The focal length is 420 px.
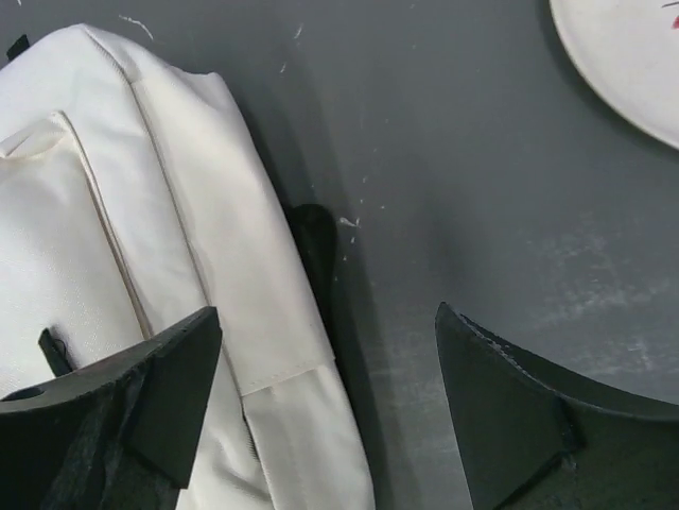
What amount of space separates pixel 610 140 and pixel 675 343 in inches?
3.86

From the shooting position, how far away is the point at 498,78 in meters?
0.215

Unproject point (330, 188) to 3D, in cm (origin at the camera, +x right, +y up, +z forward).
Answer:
(-0.5, 4.1, 24.6)

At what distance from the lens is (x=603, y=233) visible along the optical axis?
197mm

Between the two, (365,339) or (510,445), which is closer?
(510,445)

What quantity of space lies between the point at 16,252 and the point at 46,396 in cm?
16.6

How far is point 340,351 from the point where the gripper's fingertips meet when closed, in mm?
100

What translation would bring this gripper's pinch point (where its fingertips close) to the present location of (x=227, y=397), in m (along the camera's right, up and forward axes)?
(-0.050, -0.047, 0.052)

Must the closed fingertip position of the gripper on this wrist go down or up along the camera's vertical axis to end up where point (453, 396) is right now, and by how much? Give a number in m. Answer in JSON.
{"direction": "down", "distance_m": 0.023}

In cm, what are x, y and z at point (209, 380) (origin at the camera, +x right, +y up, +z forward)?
(-4.2, -3.9, 13.4)

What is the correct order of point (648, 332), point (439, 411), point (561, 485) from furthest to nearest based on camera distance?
point (439, 411) → point (648, 332) → point (561, 485)

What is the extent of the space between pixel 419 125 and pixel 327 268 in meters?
0.096

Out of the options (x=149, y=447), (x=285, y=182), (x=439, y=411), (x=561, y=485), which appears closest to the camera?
(x=561, y=485)

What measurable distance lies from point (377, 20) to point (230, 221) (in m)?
0.144

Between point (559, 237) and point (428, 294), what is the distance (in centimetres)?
7.1

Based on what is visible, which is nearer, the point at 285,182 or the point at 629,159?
the point at 629,159

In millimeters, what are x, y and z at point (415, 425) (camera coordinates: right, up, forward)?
(42, -91, 227)

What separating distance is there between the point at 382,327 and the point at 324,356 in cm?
4.1

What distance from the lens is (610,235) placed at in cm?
19.6

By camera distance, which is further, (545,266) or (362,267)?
(362,267)

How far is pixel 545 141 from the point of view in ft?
0.677

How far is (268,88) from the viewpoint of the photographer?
0.261 meters

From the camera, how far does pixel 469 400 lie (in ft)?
0.373

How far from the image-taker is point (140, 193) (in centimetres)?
20.2

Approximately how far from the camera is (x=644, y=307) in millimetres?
191

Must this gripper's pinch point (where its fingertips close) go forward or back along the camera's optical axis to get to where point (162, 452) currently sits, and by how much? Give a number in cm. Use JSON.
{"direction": "back", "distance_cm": 5.1}

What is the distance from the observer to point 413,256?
0.750 ft
